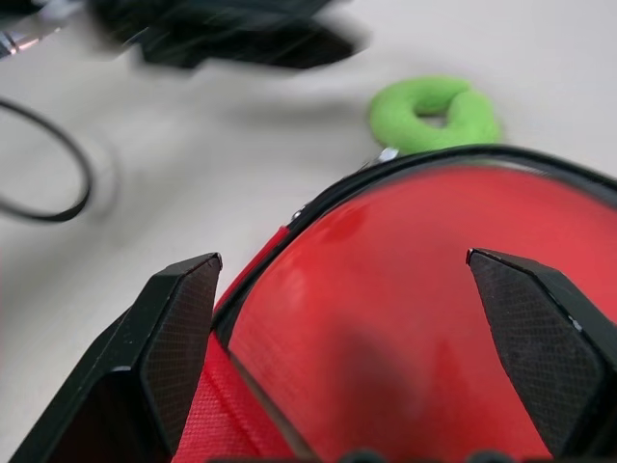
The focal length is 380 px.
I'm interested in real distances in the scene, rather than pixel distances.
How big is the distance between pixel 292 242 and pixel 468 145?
0.102 metres

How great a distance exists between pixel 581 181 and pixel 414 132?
81 millimetres

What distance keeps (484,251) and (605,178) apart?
0.351ft

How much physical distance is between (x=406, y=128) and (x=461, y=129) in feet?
0.095

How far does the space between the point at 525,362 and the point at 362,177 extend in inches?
4.65

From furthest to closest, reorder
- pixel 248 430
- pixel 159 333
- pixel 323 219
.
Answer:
1. pixel 323 219
2. pixel 248 430
3. pixel 159 333

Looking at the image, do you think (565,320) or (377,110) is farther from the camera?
(377,110)

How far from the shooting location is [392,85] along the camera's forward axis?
8.88 inches

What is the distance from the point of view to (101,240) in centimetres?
20.1

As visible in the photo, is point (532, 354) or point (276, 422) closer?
point (532, 354)

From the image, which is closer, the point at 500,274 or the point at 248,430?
the point at 500,274

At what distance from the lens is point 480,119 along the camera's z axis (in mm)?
206

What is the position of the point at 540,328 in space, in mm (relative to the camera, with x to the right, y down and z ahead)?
(46, 19, 73)

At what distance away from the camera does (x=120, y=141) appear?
0.241 meters

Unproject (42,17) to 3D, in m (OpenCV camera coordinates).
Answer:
(-0.117, -0.096, 0.168)

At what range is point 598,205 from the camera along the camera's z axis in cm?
16.1

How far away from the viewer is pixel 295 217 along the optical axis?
0.582 feet

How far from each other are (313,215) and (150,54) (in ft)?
0.382

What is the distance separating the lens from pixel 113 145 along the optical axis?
0.240m

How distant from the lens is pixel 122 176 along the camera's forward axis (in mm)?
226

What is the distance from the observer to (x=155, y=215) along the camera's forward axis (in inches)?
8.10

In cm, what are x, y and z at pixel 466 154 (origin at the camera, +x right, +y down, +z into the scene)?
(8.1, -3.8, 18.8)

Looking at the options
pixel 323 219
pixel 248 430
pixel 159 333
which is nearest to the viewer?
pixel 159 333
